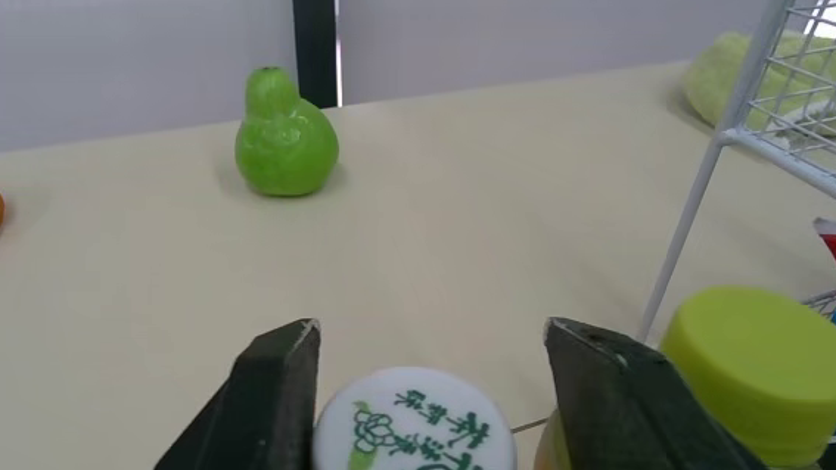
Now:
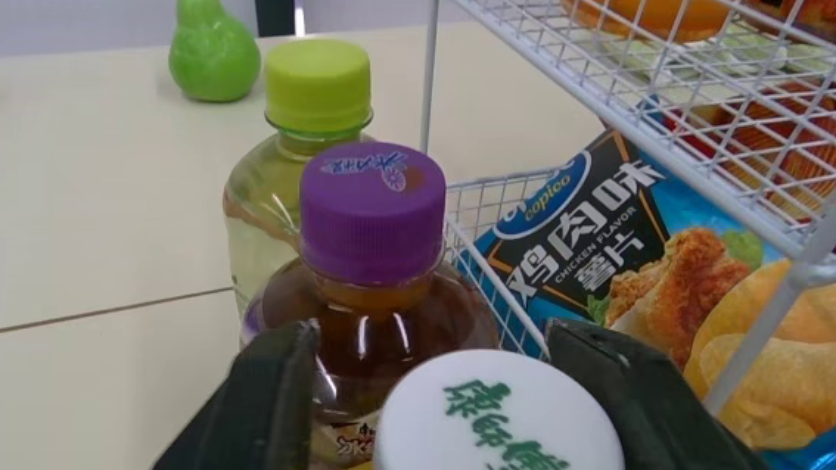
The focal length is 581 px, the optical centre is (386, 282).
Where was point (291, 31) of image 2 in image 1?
[333, 95]
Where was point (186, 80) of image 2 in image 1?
[258, 175]
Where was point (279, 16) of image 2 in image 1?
[321, 80]
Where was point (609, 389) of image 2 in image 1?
on the gripper
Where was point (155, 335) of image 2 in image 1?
out of view
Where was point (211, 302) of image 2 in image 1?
out of view
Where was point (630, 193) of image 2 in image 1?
out of view
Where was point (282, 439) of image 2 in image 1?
on the gripper
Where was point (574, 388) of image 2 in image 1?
on the gripper
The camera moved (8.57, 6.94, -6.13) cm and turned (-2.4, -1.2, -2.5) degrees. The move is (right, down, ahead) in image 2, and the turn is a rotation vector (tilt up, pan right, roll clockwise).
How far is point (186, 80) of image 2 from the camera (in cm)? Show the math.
Match in image 1: (258, 175)
Lens distortion: small
With the camera's turn undone = (258, 175) rotated by (2.4, 1.2, 2.5) degrees = (275, 145)
Parallax in x = 275 - 186 = 89 px
Pixels from centre = 275 - 386 = -111 px
Depth = (focal length * move right - pixels from centre * move ahead) / parallax = (581 * 8.57 - (-111) * (-6.13)) / 89 = (4979.17 - 680.43) / 89 = 4298.74 / 89 = 48.3 cm
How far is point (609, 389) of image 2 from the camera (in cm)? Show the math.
Match in image 1: it moves with the camera, so can't triangulate
Estimated depth: about 7.6 cm
